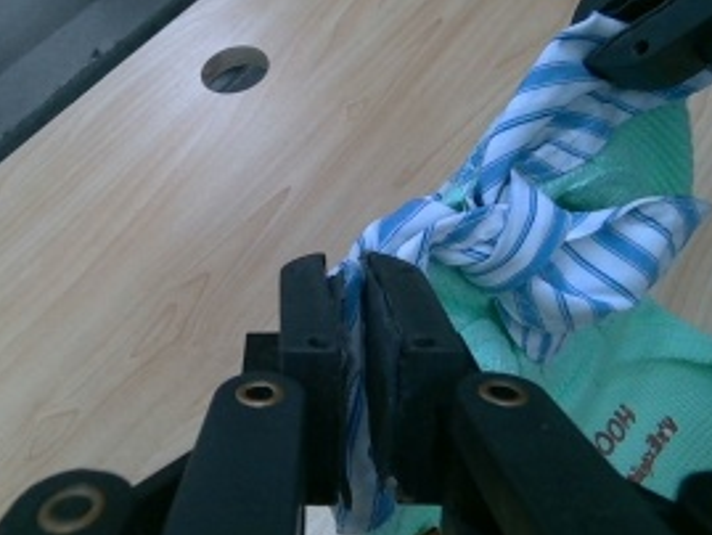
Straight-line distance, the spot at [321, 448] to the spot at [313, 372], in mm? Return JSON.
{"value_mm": 11}
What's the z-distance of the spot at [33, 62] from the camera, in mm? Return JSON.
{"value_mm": 1275}
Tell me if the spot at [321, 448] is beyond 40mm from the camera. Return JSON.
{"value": true}
